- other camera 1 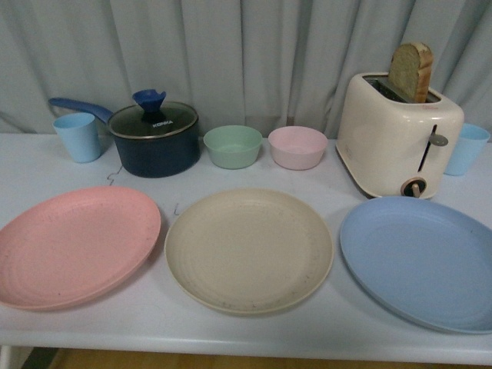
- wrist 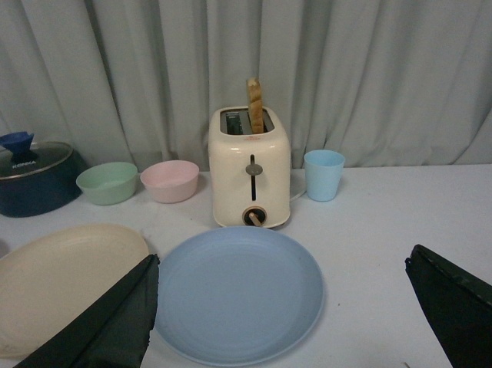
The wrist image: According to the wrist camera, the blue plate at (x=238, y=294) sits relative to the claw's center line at 10.0 in down.
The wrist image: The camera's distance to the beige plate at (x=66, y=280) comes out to 16.9 in.
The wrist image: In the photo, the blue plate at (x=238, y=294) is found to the left of the gripper.
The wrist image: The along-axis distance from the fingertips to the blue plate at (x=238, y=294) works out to 8.0 in.
